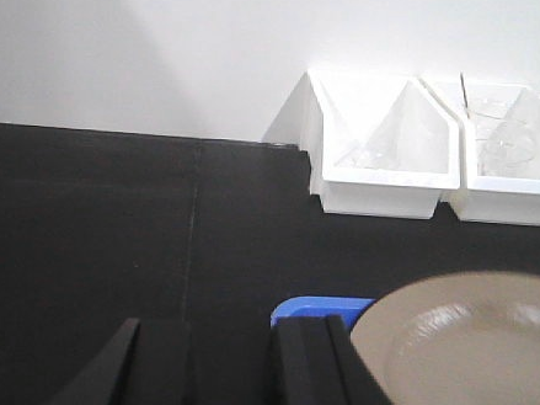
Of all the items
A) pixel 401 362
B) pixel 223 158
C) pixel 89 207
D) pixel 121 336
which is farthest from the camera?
pixel 223 158

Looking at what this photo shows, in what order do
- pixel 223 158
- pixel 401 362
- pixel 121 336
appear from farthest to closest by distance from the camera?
pixel 223 158 → pixel 401 362 → pixel 121 336

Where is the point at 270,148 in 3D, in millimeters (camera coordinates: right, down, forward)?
(0, -77, 877)

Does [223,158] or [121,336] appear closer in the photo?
[121,336]

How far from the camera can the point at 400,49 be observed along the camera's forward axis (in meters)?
0.854

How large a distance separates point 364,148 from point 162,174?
0.303 m

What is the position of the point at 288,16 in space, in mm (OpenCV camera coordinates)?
(24, -248, 819)

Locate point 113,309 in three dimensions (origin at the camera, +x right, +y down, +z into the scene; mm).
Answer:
(-135, 93, 522)

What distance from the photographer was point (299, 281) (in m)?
0.591

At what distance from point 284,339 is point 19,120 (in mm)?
840

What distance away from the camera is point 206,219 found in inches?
26.60

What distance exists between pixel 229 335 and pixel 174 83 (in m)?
0.451

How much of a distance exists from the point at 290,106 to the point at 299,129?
3.9 centimetres

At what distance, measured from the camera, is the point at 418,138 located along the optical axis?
0.786 m

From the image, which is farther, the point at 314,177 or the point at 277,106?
the point at 277,106

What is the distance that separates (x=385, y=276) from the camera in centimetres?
61.5

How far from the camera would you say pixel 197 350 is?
0.490 meters

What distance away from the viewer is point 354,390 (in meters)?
0.097

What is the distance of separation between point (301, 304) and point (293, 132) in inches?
17.26

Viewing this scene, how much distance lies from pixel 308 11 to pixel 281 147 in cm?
19.0

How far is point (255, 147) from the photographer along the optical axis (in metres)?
0.875

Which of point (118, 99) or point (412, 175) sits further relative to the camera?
point (118, 99)

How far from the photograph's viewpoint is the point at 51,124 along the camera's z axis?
2.834 feet
